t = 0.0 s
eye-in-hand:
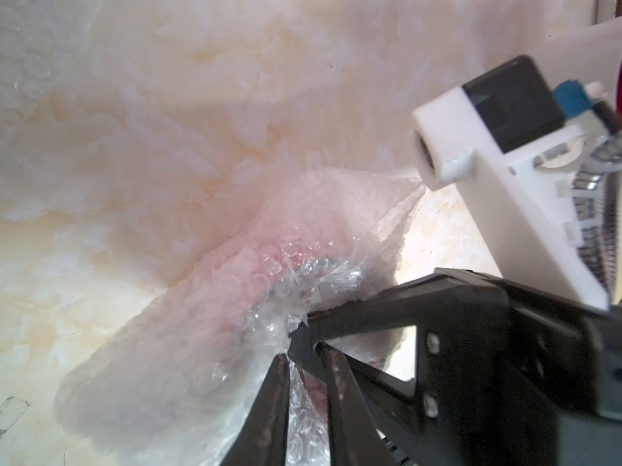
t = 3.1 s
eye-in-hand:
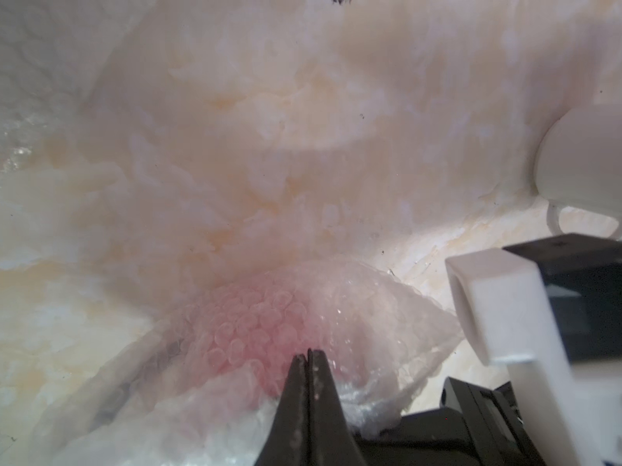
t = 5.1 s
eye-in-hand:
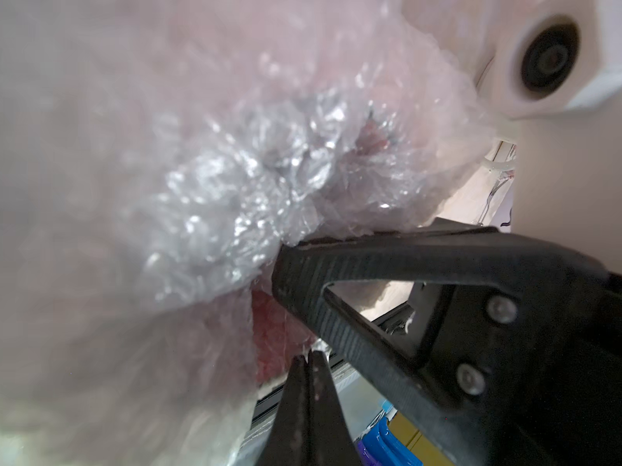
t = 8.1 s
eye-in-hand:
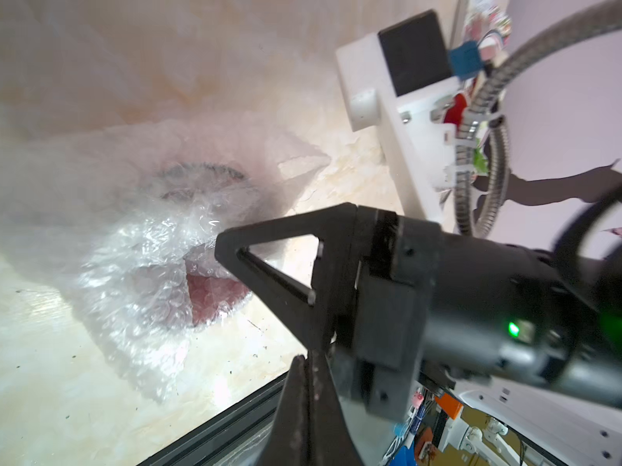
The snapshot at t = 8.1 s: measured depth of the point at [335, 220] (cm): 12
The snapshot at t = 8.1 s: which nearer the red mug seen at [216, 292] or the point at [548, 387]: point at [548, 387]
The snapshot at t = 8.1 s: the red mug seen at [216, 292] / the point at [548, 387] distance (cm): 16
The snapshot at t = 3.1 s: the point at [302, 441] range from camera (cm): 6
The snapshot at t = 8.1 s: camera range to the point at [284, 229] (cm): 13
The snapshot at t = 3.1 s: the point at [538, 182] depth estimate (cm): 25
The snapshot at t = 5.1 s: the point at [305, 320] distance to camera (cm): 8
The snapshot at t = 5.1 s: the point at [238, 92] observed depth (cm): 4
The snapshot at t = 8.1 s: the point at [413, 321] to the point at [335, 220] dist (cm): 5
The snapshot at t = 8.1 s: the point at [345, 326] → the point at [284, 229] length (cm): 5
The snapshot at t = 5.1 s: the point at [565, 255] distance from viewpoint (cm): 7
